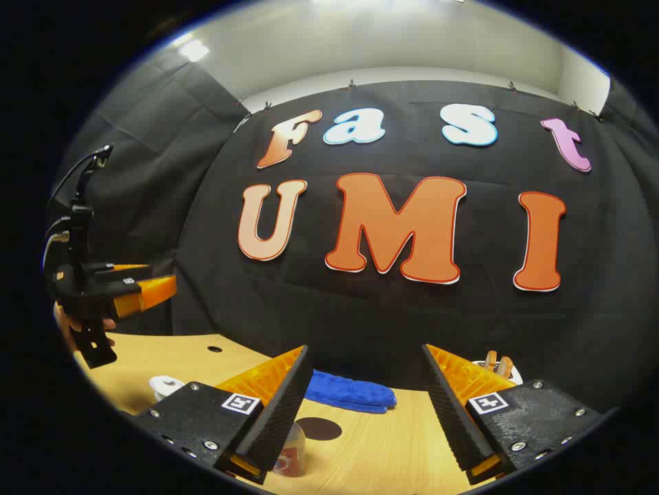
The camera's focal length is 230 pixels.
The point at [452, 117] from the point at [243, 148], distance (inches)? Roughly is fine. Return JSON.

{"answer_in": 36}

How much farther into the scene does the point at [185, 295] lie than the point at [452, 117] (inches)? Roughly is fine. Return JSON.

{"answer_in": 11}

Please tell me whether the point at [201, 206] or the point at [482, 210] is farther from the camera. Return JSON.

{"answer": "point at [201, 206]"}

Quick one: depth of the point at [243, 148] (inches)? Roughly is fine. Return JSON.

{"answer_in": 36}

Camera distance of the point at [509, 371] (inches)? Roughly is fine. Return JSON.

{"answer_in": 10}

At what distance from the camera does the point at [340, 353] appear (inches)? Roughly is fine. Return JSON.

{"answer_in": 21}

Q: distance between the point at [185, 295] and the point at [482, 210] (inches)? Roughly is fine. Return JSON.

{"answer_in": 44}

